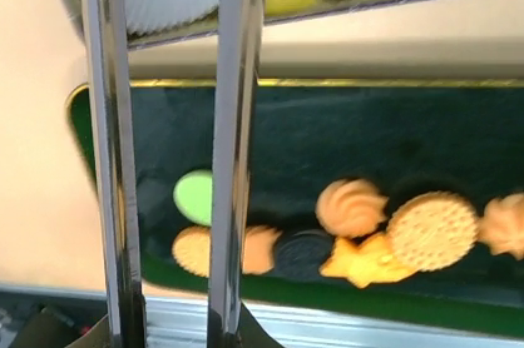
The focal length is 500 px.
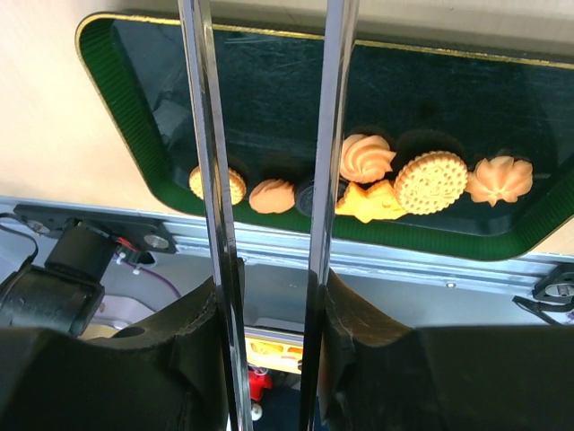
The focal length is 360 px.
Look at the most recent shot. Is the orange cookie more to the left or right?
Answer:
right
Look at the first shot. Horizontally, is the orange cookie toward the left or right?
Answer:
right
